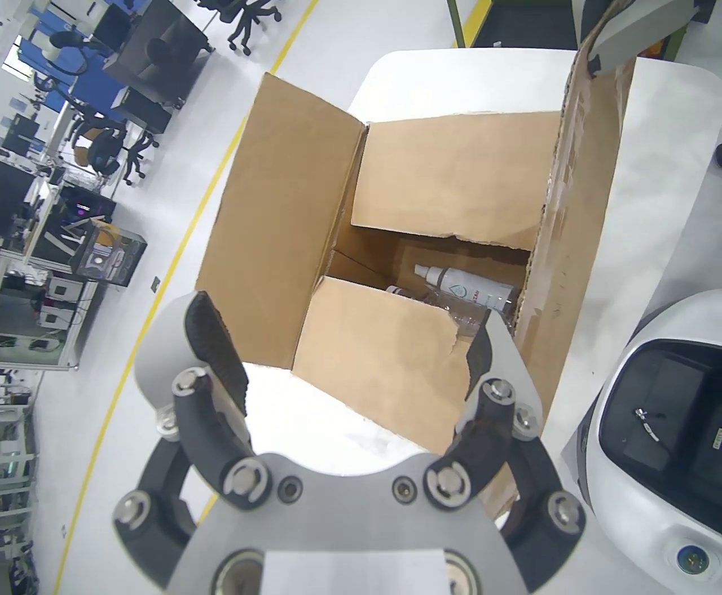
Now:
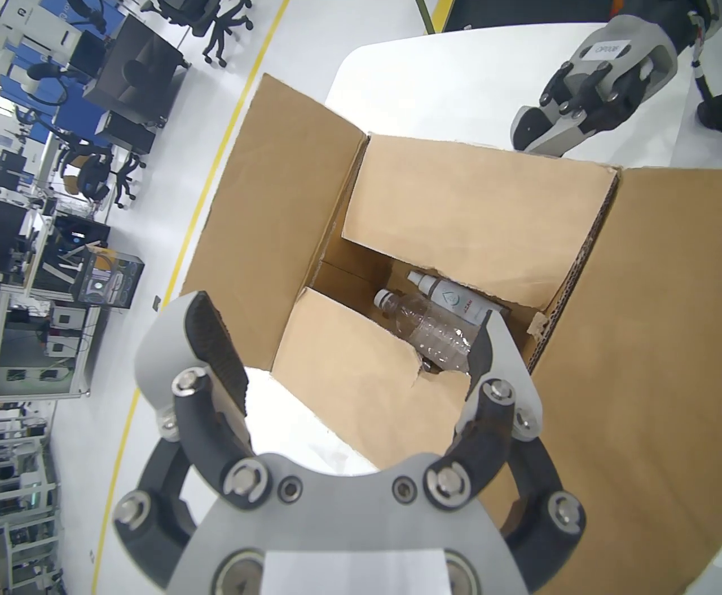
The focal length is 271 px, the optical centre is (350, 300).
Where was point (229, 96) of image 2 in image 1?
[250, 85]
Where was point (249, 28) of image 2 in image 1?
[277, 19]
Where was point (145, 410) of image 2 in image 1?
[132, 390]
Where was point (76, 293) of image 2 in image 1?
[76, 265]
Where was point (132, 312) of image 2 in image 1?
[130, 291]
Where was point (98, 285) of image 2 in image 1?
[98, 260]
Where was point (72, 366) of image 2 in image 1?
[63, 338]
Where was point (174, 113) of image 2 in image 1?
[192, 96]
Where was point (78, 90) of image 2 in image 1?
[99, 62]
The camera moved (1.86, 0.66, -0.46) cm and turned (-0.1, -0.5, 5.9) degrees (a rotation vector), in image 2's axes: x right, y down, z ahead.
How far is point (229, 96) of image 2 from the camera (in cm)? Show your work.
Same point in image 1: (250, 85)
Lens distortion: too large to triangulate
Depth by eye ≈ 207.1 cm
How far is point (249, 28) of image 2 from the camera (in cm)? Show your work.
Same point in image 1: (277, 19)
Lens distortion: too large to triangulate
Depth by eye ≈ 212.1 cm
